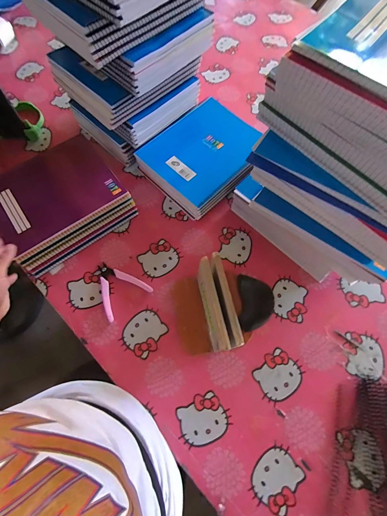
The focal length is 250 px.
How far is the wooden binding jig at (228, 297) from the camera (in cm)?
44.3
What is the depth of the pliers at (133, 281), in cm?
51.0
